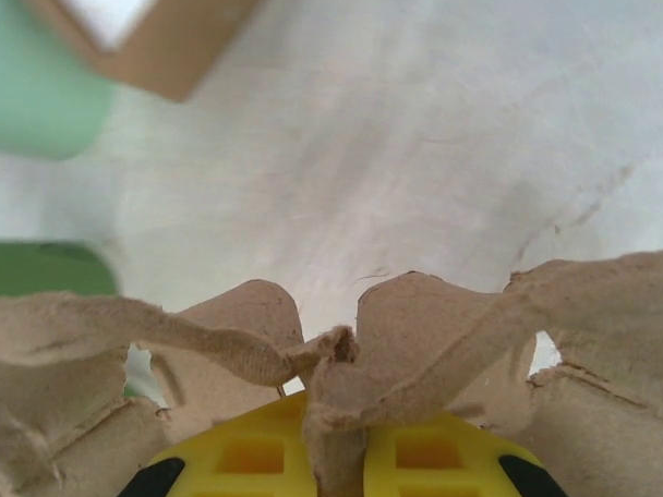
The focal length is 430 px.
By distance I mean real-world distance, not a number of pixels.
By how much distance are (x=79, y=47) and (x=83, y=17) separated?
1.16 inches

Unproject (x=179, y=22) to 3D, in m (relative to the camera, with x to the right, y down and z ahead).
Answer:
(-0.069, -0.103, 0.193)

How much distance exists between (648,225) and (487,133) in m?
0.073

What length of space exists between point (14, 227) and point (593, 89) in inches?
14.15

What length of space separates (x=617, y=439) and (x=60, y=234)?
12.46 inches

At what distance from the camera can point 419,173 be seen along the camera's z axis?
199 millimetres

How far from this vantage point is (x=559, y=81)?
175 mm

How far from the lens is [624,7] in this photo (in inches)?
6.49

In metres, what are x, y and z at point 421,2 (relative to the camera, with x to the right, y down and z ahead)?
(0.040, -0.110, 0.191)

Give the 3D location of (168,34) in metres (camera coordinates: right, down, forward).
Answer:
(-0.075, -0.098, 0.195)

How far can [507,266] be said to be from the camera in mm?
189

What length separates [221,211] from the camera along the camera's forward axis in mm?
239

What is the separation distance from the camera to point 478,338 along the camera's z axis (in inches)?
2.46

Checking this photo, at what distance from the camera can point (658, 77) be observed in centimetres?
16.3

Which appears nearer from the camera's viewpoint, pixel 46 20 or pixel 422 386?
pixel 422 386

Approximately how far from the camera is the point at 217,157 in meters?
0.236

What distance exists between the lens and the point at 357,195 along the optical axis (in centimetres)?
21.0

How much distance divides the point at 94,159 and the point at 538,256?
10.27 inches

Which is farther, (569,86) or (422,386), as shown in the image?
(569,86)

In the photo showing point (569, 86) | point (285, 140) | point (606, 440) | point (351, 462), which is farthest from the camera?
point (285, 140)

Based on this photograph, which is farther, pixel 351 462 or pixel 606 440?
pixel 606 440

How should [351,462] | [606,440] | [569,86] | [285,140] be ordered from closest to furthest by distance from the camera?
1. [351,462]
2. [606,440]
3. [569,86]
4. [285,140]

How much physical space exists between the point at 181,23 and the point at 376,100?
0.316 ft
